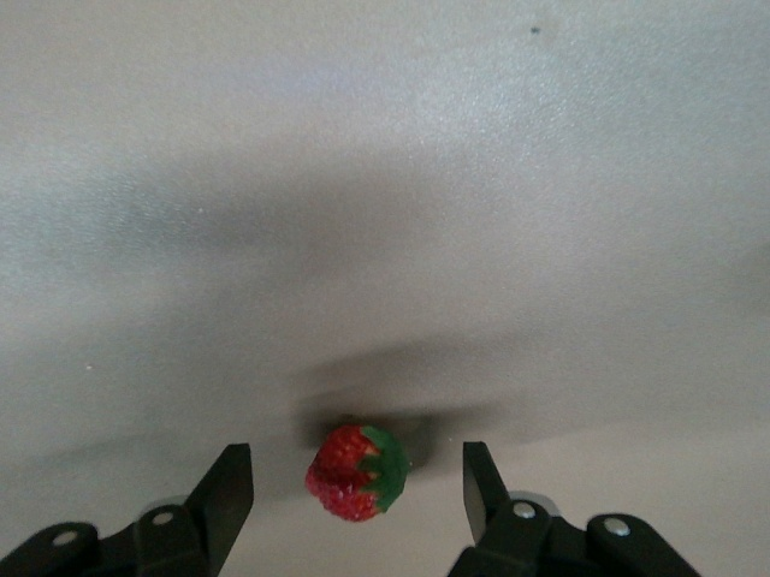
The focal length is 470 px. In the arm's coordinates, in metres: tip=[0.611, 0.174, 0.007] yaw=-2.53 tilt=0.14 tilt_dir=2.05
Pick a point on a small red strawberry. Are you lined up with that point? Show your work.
Small red strawberry: pixel (359, 468)
Spot straight below the gripper: (357, 459)
Error right in the image ≈ 0.001 m
Error up in the image ≈ 0.003 m
Image right, in the arm's axes = (cos(yaw), sin(yaw)) = (cos(-2.53), sin(-2.53)) = (-0.819, -0.574)
Image up, in the arm's axes = (-sin(yaw), cos(yaw)) = (0.574, -0.819)
Move = error right × image right + error up × image up = 0.001 × (-0.819, -0.574) + 0.003 × (0.574, -0.819) = (0.001, -0.003) m
New position = tip + move = (0.611, 0.174) + (0.001, -0.003) = (0.612, 0.171) m
Length of the move = √(0.001² + (-0.003)²) = 0.003 m
Lined up (within 0.02 m)? 0.003 < 0.02, so yes
